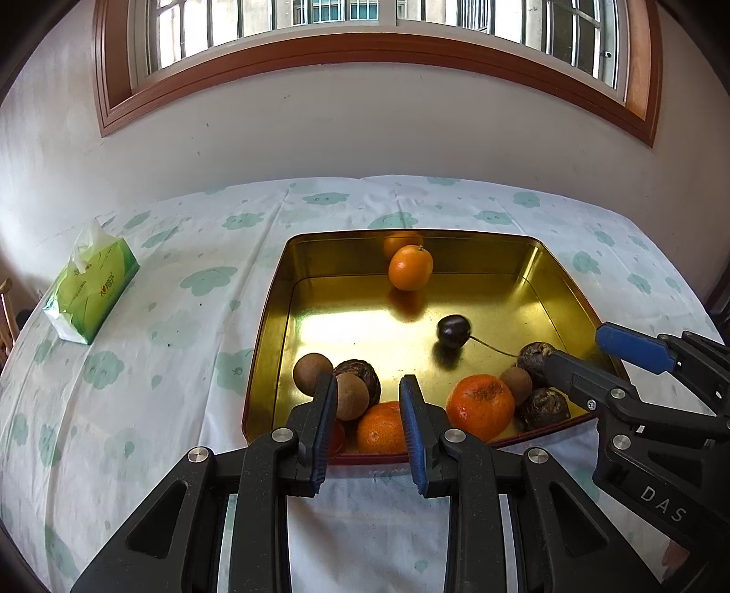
Input: What distance separates pixel <230, 89> from the camera? No need to be exact. Answer in a sentence.
Output: Its depth is about 40 cm.
Input: What distance separates the dark cherry at pixel <453, 331> from the camera? No need to be exact. Answer in a sentence.
Output: Its depth is about 19 cm.
Input: What distance separates the mandarin at pixel <381, 427> from the camera? No need to be exact. Answer in a sentence.
Output: Its depth is about 13 cm.
Input: What distance separates the orange at pixel <409, 268> from the camera? No need to be exact. Answer in a sentence.
Output: Its depth is about 22 cm.
Input: What distance separates pixel <464, 410> from the camera? No need to be exact. Answer in a sentence.
Output: Its depth is about 14 cm.
Input: What distance separates pixel <291, 434> from the camera? No need to be exact. Answer in a sentence.
Output: Its depth is about 8 cm.
Input: Depth check: which is nearer the camera, pixel <284, 176> or pixel <358, 375>? Answer in a sentence.
Output: That would be pixel <358, 375>.
Input: Give me the depth of pixel <473, 212>. No need to be exact. Tell me briefly.
Output: Close to 37 cm.
